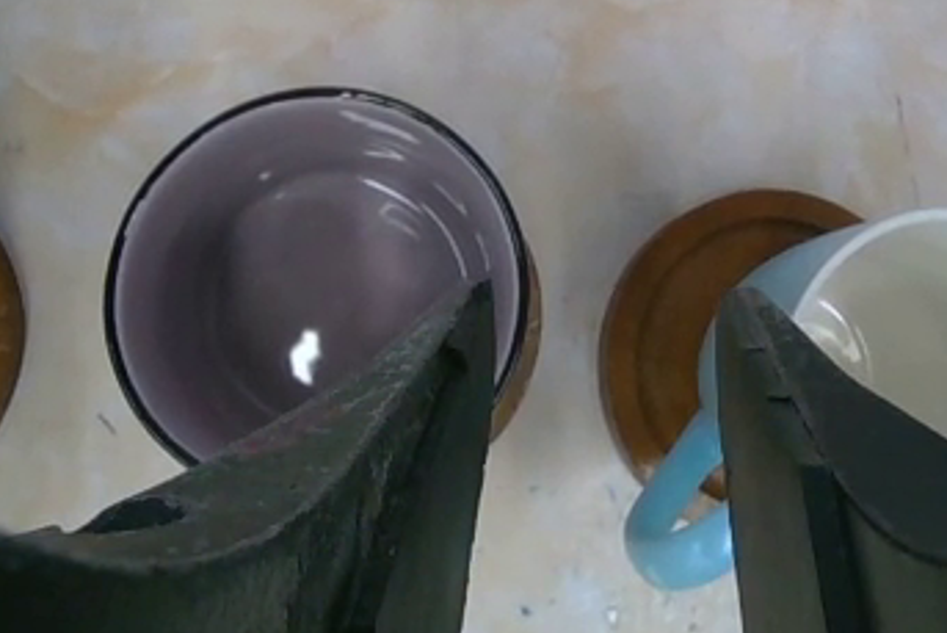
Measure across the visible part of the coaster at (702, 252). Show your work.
Real span ≈ 8.9 cm
Edges: (605, 412), (785, 192)
Span in the image = √((785 - 605)² + (412 - 192)²) = 284 px
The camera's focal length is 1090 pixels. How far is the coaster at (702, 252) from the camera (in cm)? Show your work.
Distance = focal length × real span / span in the image = 1090 × 8.9 / 284 = 34.2 cm
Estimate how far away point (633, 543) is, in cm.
24.6
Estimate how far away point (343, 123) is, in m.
0.25
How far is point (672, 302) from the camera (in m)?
0.33
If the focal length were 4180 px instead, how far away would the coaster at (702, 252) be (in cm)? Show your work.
Distance = focal length × real span / span in the image = 4180 × 8.9 / 284 = 131.0 cm
